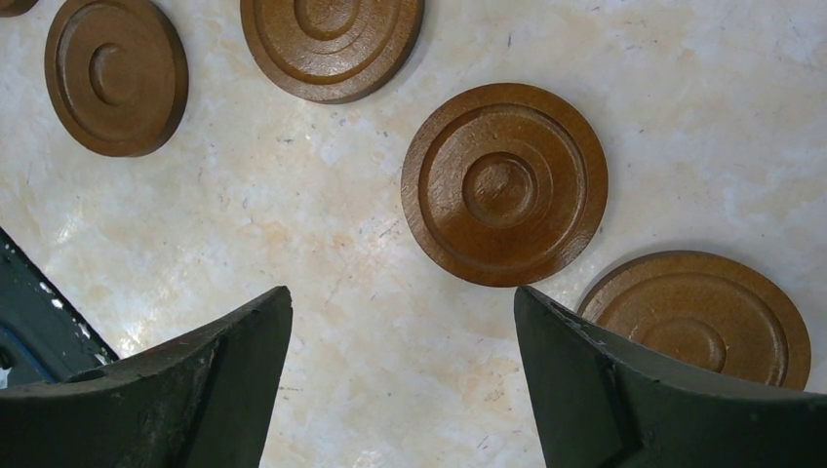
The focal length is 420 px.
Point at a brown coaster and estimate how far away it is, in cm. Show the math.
Position in the image: (506, 177)
Edge pixels: (402, 185), (607, 185)
Apparent size = 607 - 402 = 205 px
Real size ≈ 10.8 cm
Depth = focal length * real size / apparent size = 420 * 10.8 / 205 = 22.1 cm
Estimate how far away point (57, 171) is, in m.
0.317
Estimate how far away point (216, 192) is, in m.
0.285
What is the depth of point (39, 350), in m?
0.348
